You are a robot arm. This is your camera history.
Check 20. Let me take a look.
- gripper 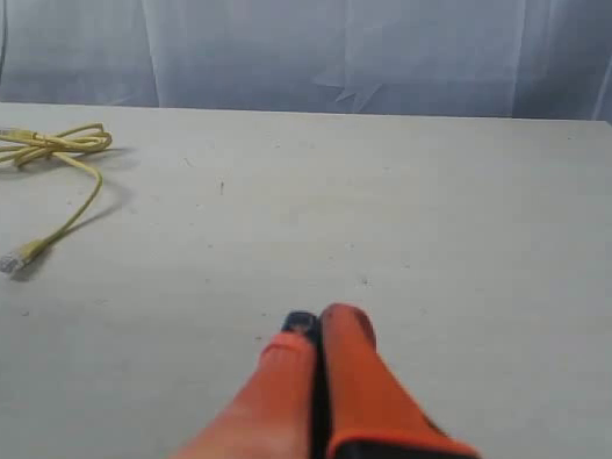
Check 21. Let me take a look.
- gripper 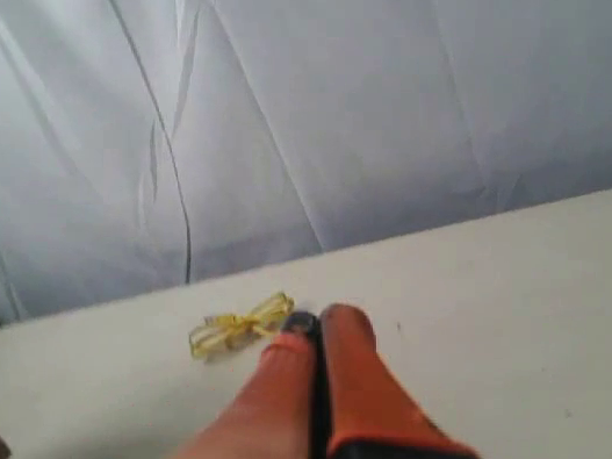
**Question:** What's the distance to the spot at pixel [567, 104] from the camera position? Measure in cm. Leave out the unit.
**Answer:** 68.3

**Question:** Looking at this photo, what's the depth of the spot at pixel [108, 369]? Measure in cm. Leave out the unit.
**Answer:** 70.5

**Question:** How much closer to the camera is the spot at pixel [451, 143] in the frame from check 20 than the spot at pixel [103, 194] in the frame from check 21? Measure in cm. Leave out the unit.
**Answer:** 24.4

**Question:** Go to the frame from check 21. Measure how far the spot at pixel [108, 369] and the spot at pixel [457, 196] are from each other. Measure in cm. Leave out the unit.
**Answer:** 49.3

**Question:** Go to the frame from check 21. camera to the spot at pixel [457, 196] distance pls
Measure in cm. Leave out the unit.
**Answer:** 77.1

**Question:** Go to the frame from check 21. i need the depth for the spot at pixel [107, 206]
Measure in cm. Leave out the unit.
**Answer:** 86.7

